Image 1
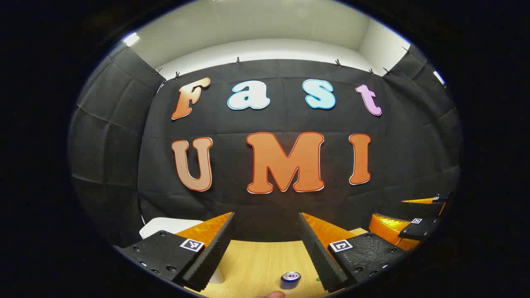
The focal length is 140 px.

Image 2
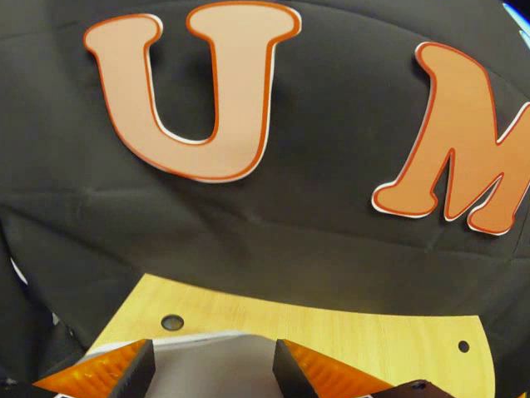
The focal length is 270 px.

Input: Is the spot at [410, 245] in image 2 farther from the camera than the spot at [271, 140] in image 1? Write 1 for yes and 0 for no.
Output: 0
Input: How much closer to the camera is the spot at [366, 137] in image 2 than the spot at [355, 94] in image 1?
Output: 10 inches
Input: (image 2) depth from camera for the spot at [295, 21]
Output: 11 inches
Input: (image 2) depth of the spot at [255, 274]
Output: 23 inches
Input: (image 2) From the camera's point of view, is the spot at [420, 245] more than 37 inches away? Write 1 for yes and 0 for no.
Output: 0
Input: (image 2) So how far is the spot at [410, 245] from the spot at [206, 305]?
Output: 21 inches
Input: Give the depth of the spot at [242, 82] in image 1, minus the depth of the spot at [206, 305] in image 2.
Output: 5 inches
